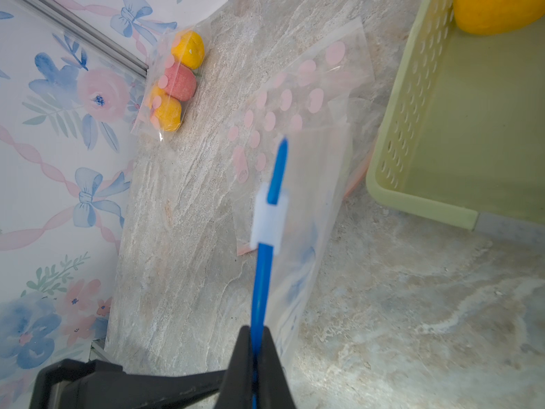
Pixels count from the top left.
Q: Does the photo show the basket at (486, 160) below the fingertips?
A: no
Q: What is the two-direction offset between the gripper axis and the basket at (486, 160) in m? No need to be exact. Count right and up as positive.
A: (+0.19, +0.03)
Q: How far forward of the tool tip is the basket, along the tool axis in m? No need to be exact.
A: 0.13
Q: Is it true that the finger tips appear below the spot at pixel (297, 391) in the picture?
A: no
